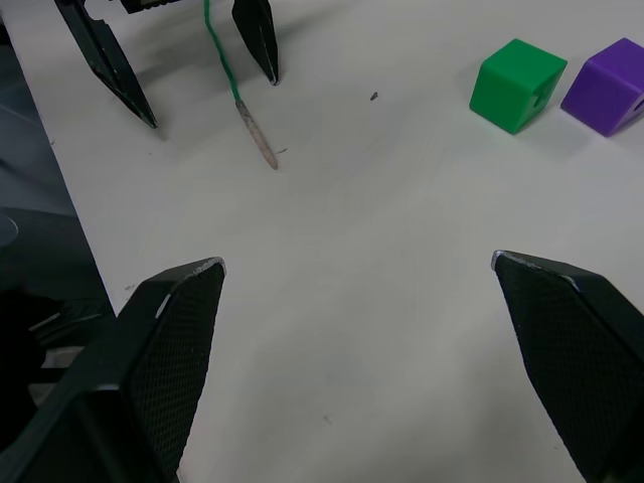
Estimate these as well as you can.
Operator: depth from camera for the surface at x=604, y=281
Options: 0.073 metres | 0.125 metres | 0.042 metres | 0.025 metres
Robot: 0.073 metres
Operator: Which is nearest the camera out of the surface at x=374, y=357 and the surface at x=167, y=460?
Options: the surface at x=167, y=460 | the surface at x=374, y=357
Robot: the surface at x=167, y=460
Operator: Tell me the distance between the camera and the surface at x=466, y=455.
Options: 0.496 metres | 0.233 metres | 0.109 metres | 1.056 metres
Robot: 0.109 metres
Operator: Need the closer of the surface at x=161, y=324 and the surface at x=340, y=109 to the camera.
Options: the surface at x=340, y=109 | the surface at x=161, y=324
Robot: the surface at x=161, y=324
